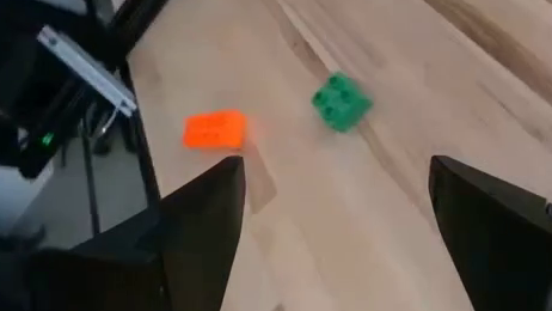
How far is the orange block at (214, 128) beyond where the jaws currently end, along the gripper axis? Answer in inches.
9 inches
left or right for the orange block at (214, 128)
left
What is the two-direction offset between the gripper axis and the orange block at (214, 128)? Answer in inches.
left 4 inches and down 4 inches
